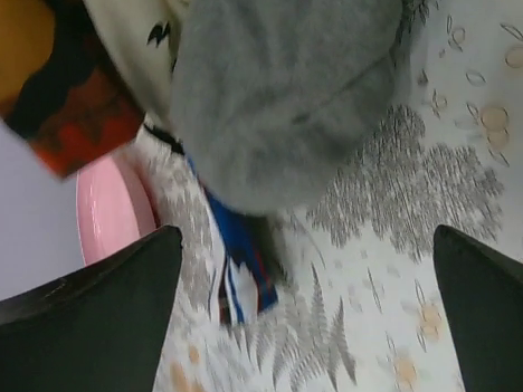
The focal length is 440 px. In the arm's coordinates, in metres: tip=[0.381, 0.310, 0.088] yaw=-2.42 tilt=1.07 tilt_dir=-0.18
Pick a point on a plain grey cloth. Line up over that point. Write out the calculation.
Plain grey cloth: pixel (284, 83)
Going straight down, the gripper lands at: (434, 213)
Error right in the image: about -0.039 m
Error up in the image: about 0.058 m
Image right, in the arm's axes = (cos(yaw), sin(yaw)) = (cos(-2.42), sin(-2.42)) = (-0.751, -0.661)
Image up, in the arm's axes = (-sin(yaw), cos(yaw)) = (0.661, -0.751)
Move = error right * image right + error up * image up = -0.039 * (-0.751, -0.661) + 0.058 * (0.661, -0.751) = (0.068, -0.018) m
Goal = tip + move = (0.381, 0.310) + (0.068, -0.018) = (0.449, 0.292) m
Distance to move = sqrt(0.068^2 + (-0.018)^2) = 0.070 m
Lined up to begin with (within 0.02 m)? 0.070 >= 0.02, so no
